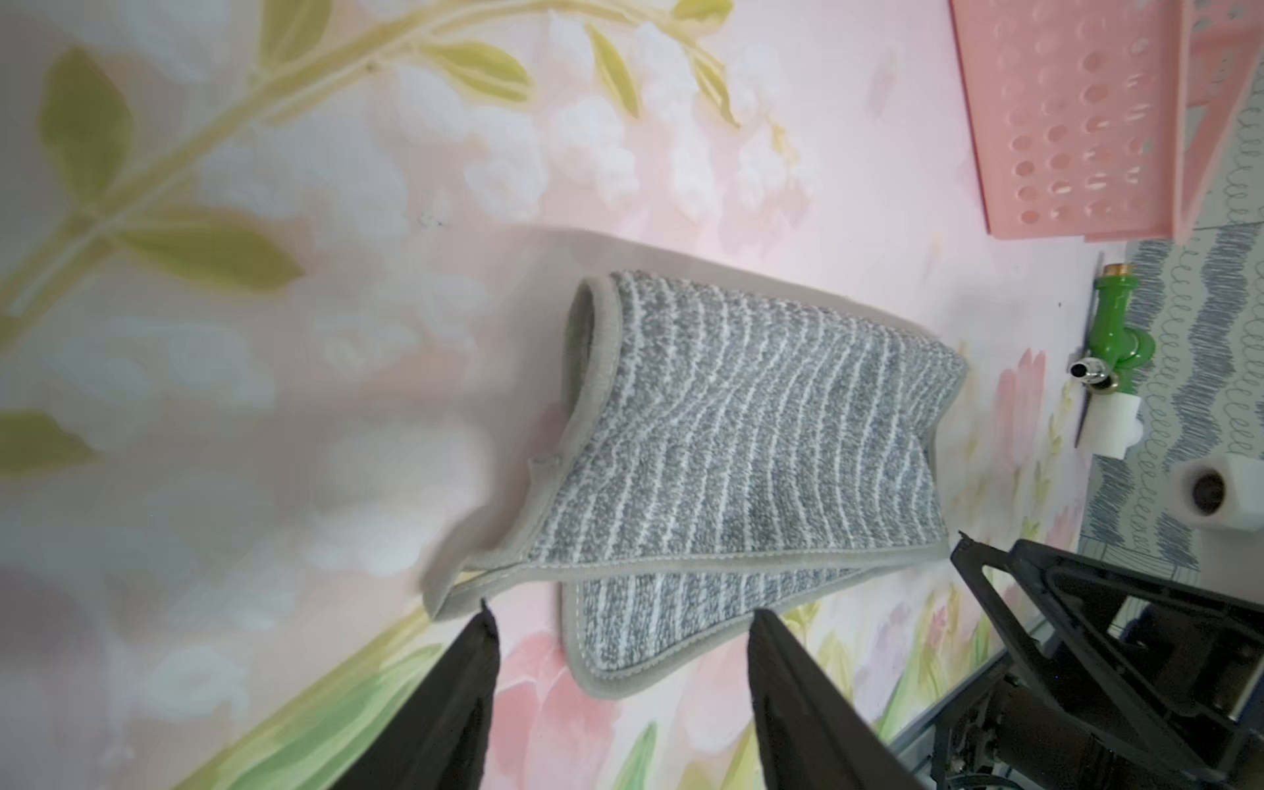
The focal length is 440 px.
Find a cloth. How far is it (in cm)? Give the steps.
Location: (735, 486)
Edge pixels: (626, 693), (816, 307)
Apparent span = sqrt((816 - 626)^2 + (693 - 307)^2) = 430 px
Real span ≈ 15.8 cm
Distance from the camera = focal length * real span / apparent span = 440 * 15.8 / 430 = 16.2 cm
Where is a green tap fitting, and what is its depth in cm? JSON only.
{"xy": [1121, 347], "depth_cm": 42.5}
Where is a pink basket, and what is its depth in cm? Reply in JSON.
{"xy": [1103, 86], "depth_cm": 21.8}
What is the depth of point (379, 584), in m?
0.124
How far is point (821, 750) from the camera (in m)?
0.063
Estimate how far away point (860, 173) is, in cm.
21.7
